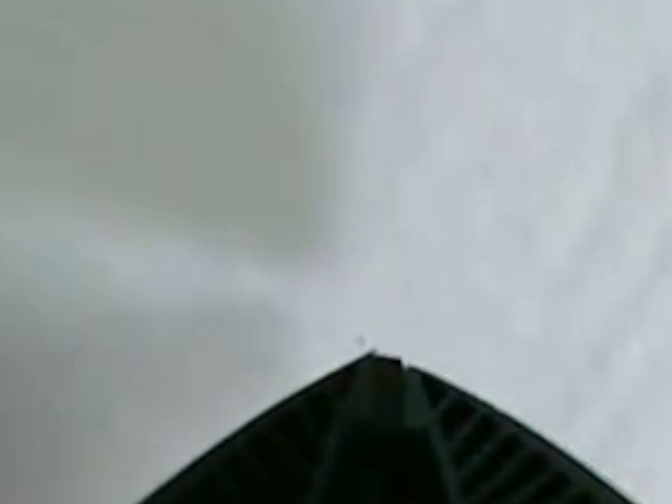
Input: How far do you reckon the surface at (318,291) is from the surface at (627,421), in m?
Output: 0.046
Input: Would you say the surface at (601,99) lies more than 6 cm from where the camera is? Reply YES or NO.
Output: YES
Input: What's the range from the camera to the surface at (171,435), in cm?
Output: 14.8
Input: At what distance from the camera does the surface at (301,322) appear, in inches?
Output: 5.4
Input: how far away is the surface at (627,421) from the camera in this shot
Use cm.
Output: 14.3
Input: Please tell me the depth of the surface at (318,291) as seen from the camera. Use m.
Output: 0.135
